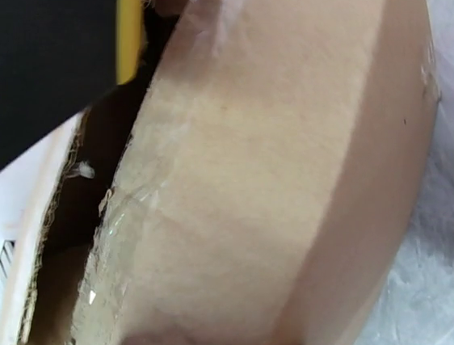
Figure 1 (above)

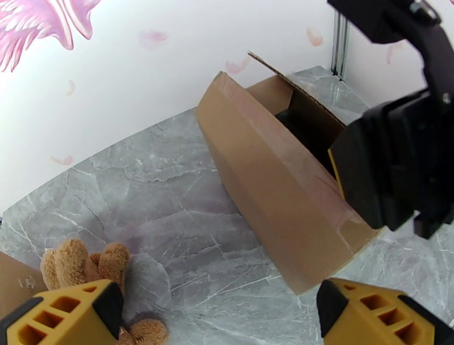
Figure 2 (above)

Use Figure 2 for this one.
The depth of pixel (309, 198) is 17.1 cm.
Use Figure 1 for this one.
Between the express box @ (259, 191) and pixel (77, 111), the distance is 4.2 cm.
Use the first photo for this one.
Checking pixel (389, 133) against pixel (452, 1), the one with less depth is pixel (389, 133).
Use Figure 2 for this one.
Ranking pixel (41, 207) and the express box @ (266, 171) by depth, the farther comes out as pixel (41, 207).
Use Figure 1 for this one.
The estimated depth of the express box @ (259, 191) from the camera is 7.6 cm.
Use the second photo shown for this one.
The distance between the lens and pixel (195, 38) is 42.1 cm.
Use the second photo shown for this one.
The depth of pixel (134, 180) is 46.4 cm.
